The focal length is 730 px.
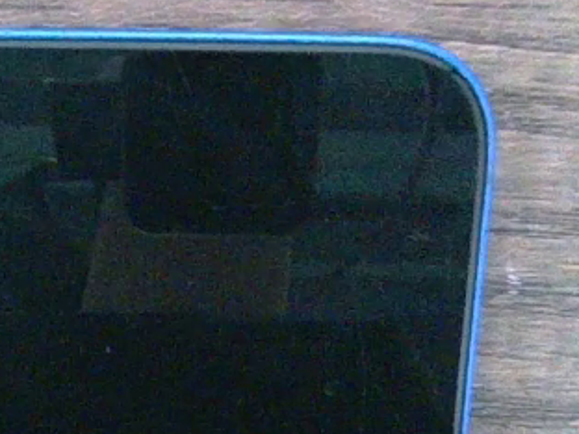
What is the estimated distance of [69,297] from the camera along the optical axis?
0.08 metres

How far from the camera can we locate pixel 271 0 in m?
0.09

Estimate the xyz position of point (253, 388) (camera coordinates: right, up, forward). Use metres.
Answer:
(-0.004, -0.020, 0.086)

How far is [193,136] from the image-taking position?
0.267 ft

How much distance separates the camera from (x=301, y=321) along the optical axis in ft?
0.28

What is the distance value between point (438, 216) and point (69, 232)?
0.139 feet

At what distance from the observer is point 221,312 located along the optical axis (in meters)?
0.08

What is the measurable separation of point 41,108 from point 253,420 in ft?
0.14

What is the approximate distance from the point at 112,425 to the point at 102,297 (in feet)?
0.05

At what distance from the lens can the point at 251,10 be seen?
0.282 ft

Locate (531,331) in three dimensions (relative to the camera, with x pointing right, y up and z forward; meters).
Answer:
(0.030, -0.015, 0.096)

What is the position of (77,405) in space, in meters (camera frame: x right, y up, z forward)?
(-0.025, -0.022, 0.082)

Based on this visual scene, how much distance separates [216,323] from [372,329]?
0.02 metres

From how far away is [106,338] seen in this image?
0.270 feet

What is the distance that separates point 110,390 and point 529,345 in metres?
0.05

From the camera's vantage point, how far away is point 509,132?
0.09 m

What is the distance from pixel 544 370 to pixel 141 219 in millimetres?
55

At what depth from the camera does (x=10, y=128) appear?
3.07 inches
